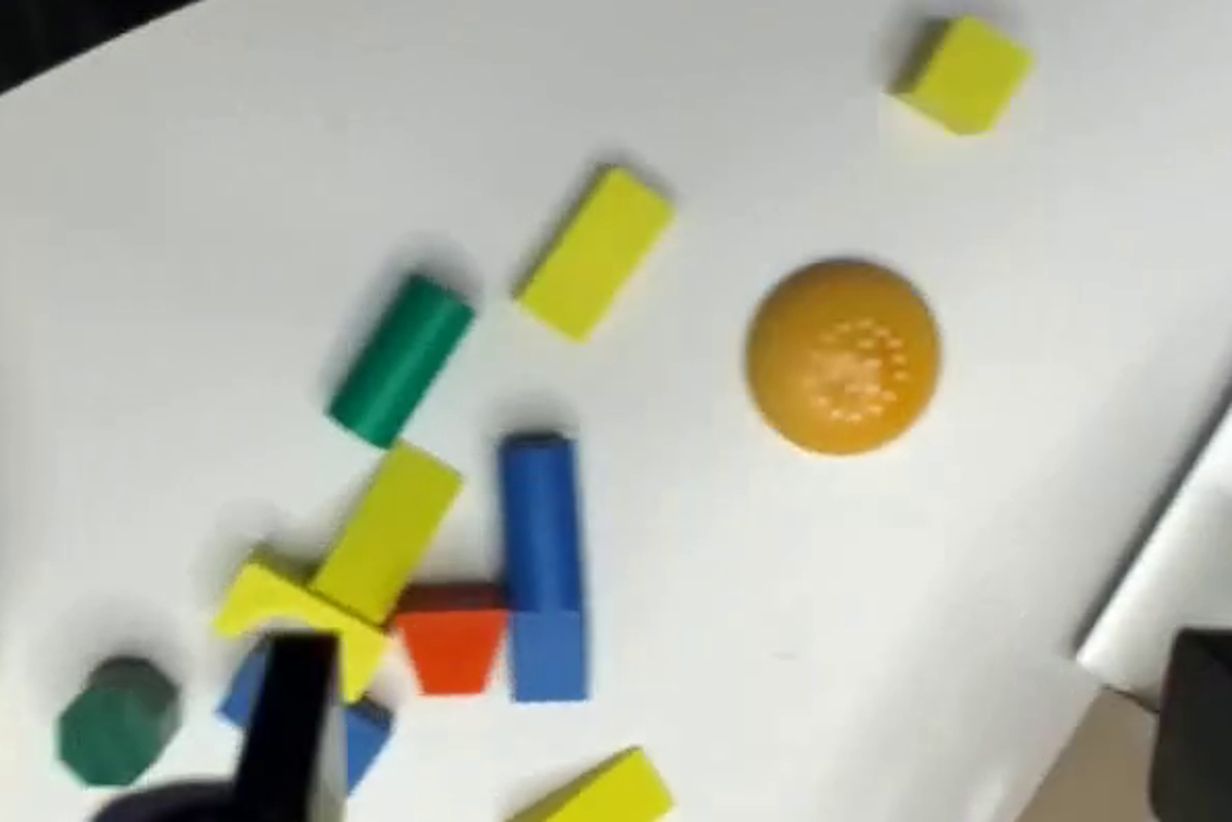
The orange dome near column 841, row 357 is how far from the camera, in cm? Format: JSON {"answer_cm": 54.4}
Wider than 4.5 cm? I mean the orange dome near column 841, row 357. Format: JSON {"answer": true}
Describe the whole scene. Colourful toy blocks in yellow, green, blue and red are scattered on a white surface, with several grouped together toward the lower left. A round, orange, dome-like object sits apart from them on the right. Dark gripper parts show at the bottom of the view, and a silvery object is at the right edge.
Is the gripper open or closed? The gripper is open, with its dark fingers spread far apart.
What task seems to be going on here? Picking up or sorting toy blocks
